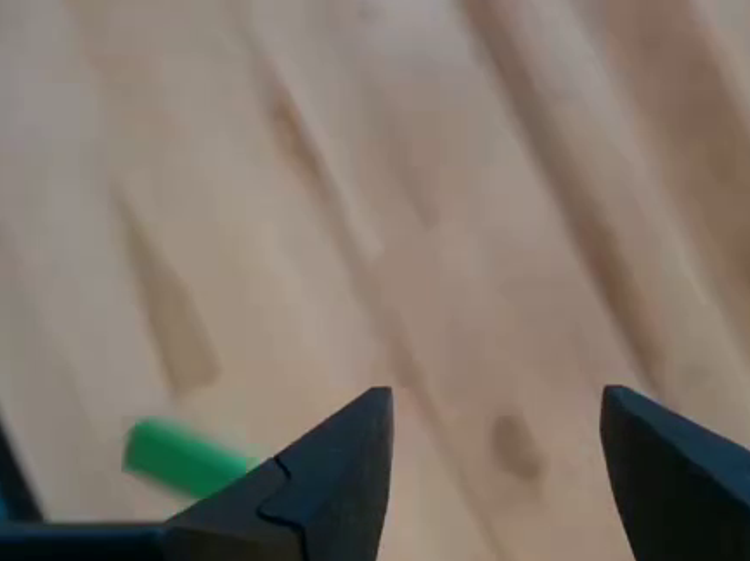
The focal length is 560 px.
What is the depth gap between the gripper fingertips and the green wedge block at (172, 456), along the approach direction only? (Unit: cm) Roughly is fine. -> 14cm
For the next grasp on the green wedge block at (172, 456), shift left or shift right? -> left
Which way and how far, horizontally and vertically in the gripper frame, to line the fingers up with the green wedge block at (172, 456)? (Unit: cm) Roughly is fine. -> 15cm left, 11cm down
